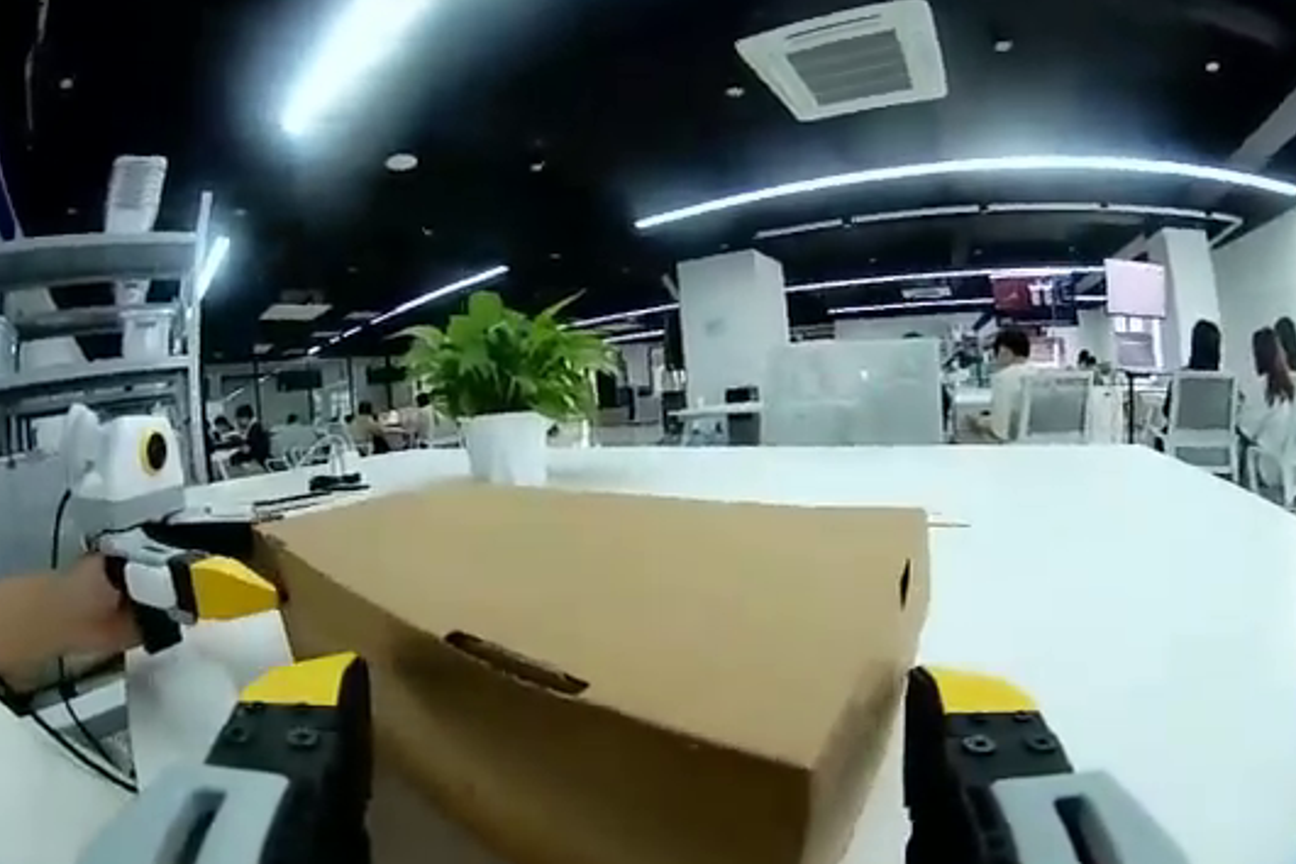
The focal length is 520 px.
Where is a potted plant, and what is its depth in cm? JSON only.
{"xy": [508, 372], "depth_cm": 79.7}
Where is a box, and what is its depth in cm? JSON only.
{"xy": [643, 689], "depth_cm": 8.1}
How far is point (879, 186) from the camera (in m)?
3.606
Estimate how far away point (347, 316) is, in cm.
527.0
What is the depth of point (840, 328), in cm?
537.6
